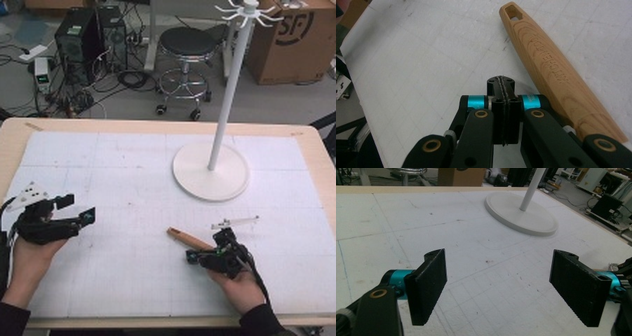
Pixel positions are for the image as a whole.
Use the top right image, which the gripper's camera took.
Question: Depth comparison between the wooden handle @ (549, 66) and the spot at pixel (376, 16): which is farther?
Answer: spot at pixel (376, 16)

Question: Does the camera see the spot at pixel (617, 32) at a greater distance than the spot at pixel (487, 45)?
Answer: Nope

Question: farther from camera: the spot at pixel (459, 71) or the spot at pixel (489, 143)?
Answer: spot at pixel (459, 71)

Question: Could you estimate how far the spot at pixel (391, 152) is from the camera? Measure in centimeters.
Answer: 14.7

